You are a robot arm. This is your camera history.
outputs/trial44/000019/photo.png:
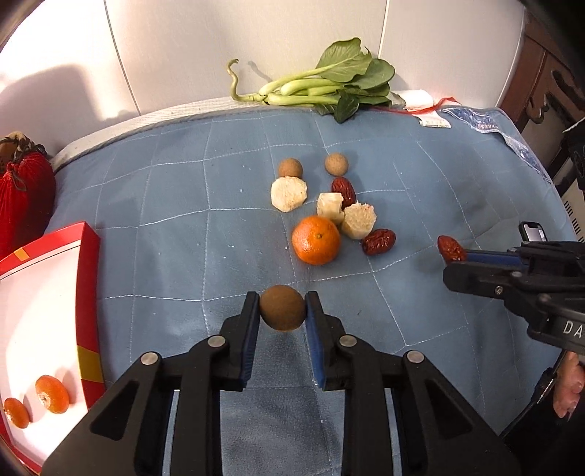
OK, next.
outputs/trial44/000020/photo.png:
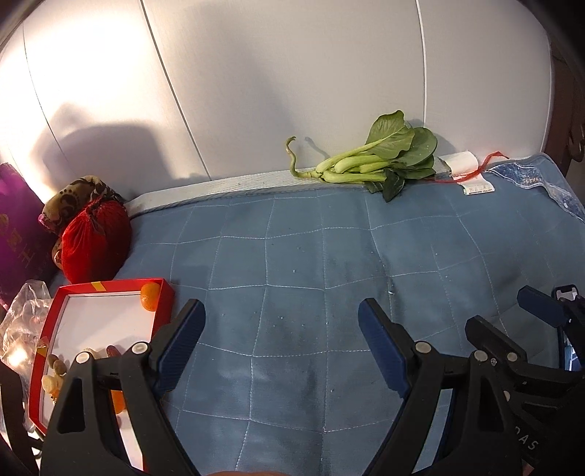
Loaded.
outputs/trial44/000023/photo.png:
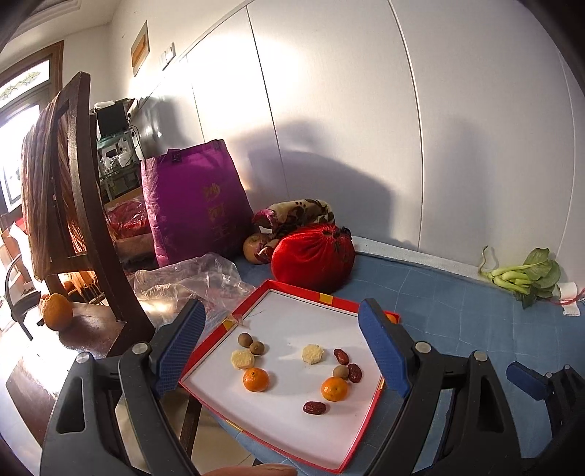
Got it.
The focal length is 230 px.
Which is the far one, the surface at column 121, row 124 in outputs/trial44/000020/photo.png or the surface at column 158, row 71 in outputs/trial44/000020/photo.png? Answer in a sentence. It would be the surface at column 121, row 124 in outputs/trial44/000020/photo.png.
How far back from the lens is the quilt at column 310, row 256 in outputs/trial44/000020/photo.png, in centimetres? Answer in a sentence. It's roughly 24.9 cm from the lens.
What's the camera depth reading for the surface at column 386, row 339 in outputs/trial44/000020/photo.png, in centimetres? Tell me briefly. Around 7.7 cm.
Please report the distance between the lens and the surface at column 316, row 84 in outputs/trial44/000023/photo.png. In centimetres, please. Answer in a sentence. The surface at column 316, row 84 in outputs/trial44/000023/photo.png sits about 44.0 cm away.
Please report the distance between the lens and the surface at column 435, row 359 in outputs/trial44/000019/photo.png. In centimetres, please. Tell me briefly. About 11.8 cm.
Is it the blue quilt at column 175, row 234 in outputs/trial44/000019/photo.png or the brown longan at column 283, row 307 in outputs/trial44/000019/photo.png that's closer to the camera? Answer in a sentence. Pretty sure it's the brown longan.
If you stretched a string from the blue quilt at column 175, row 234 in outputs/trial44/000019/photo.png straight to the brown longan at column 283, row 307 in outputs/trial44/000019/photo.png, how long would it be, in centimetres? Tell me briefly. Around 11.7 cm, point to point.
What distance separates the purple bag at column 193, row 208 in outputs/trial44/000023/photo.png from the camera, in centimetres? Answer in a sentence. Its depth is about 46.7 cm.
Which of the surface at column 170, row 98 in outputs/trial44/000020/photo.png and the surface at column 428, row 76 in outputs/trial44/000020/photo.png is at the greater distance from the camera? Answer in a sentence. I think the surface at column 170, row 98 in outputs/trial44/000020/photo.png.
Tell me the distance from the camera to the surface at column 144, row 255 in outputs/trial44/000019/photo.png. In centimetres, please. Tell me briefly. Approximately 16.4 cm.
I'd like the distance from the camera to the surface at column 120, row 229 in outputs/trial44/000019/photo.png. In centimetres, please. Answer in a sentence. I'd say 17.4 cm.
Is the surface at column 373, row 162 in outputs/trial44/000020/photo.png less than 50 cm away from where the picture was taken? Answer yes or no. yes
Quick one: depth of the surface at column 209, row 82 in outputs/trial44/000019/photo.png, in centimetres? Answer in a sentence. The surface at column 209, row 82 in outputs/trial44/000019/photo.png sits about 26.2 cm away.
